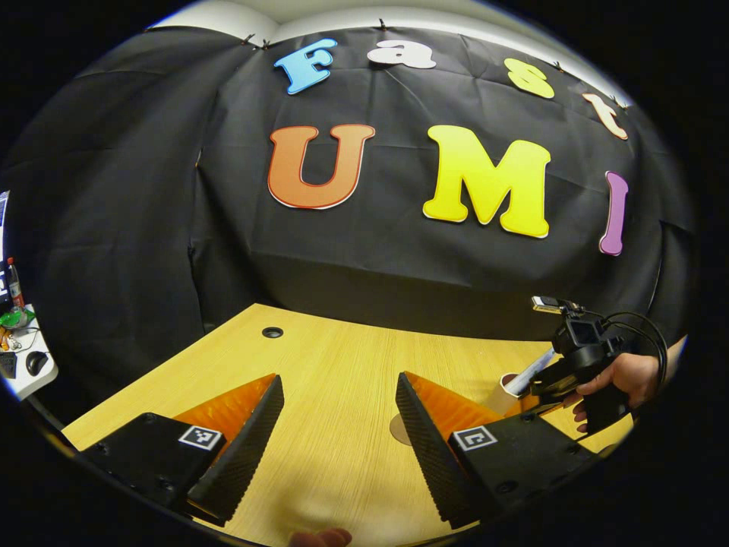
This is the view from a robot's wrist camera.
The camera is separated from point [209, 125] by 50.6 centimeters.
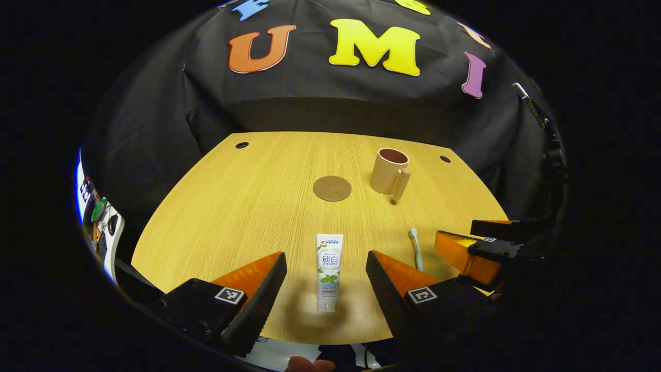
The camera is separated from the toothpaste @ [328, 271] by 20.6 centimeters.
